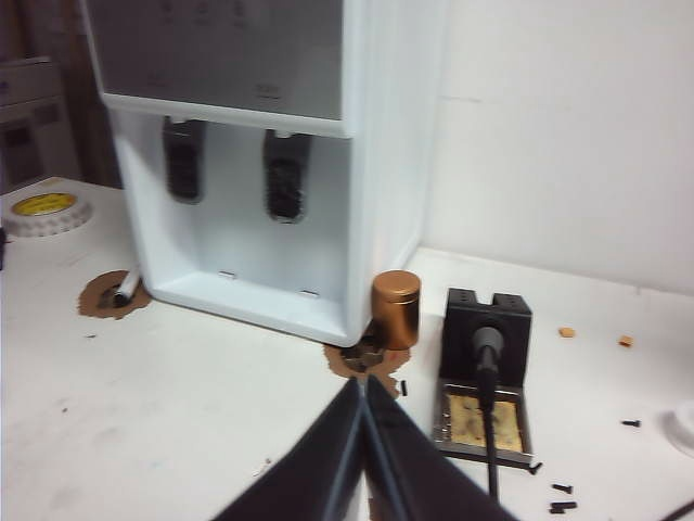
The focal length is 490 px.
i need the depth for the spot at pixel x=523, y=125 56.3 cm
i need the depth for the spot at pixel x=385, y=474 7.0 cm
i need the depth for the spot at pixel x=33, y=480 34.6 cm
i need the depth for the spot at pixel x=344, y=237 46.7 cm
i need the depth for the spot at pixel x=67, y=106 182.0 cm
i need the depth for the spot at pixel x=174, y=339 48.7 cm
